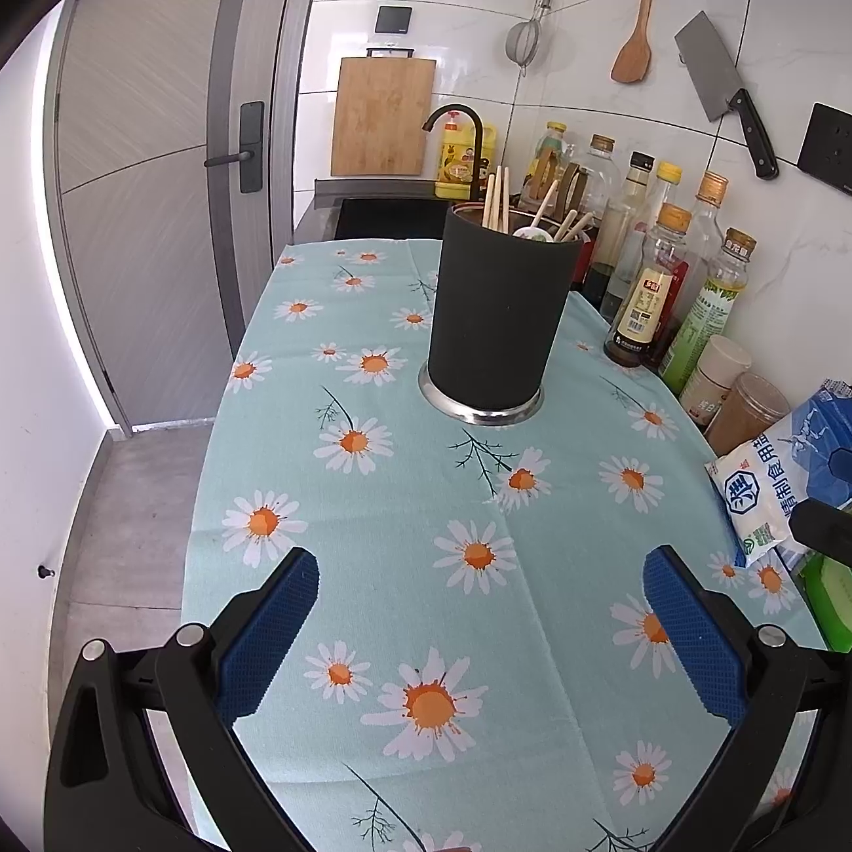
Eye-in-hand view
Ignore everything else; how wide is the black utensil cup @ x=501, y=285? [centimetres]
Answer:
About 10.0 cm
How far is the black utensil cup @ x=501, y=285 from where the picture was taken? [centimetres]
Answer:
About 27.0 cm
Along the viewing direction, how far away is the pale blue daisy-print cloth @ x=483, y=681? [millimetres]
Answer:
About 199 mm
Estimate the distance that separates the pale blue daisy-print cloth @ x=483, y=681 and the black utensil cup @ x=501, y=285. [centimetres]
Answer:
About 25.5 cm
